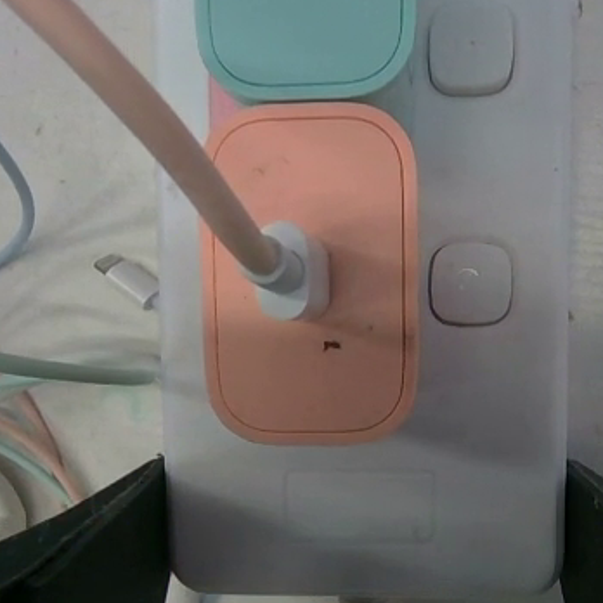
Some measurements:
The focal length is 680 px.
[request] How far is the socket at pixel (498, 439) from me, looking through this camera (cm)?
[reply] Around 12.6 cm.
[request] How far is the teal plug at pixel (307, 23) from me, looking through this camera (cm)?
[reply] Around 10.5 cm.
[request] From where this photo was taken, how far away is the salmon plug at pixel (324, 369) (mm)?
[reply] Around 111 mm.
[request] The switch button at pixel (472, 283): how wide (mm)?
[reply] Around 15 mm.
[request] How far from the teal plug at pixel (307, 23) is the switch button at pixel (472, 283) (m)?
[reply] Around 0.050 m.
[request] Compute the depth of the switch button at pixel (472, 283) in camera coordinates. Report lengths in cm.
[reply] Around 12.3 cm.
